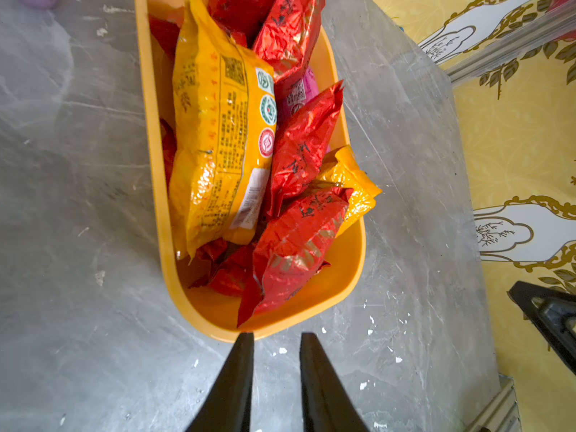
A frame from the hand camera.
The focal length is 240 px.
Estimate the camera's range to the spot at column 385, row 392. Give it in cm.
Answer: About 30.9 centimeters
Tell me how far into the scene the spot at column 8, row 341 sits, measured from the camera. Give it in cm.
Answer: About 11.9 centimeters
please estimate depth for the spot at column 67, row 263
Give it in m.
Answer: About 0.137 meters
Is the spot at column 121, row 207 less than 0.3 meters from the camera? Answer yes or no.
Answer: Yes
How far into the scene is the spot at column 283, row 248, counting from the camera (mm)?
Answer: About 116 millimeters
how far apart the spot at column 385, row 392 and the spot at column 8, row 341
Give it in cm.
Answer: About 35.6 centimeters
